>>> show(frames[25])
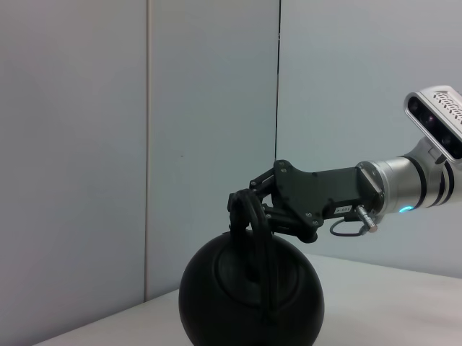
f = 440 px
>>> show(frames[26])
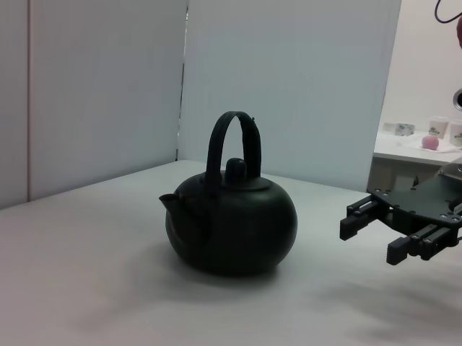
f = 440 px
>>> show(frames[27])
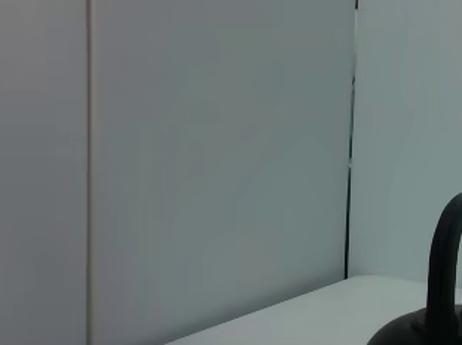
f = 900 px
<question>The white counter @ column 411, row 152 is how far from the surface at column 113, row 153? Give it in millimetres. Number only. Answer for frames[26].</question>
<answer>1297</answer>
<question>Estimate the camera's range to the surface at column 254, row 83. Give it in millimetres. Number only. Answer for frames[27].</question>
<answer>802</answer>
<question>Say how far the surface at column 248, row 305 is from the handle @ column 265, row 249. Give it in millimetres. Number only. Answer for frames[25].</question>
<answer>49</answer>
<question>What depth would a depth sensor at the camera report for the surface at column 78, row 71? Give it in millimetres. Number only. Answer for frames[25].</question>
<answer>522</answer>
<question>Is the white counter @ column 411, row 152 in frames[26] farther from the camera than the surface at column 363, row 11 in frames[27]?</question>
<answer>Yes</answer>
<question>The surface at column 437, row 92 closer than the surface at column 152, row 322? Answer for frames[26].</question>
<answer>No</answer>
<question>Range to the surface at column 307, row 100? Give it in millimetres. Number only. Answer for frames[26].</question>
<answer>831</answer>
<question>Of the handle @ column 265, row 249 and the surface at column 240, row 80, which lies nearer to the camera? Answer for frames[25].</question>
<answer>handle @ column 265, row 249</answer>
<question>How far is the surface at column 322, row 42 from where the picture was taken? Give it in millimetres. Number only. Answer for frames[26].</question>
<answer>800</answer>
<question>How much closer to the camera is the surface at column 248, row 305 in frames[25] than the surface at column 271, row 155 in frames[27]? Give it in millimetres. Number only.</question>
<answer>480</answer>
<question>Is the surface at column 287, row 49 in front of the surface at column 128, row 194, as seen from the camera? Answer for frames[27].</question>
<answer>No</answer>
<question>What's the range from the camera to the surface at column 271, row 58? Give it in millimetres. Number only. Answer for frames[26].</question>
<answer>840</answer>
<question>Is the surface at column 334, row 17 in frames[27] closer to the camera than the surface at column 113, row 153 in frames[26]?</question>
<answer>No</answer>
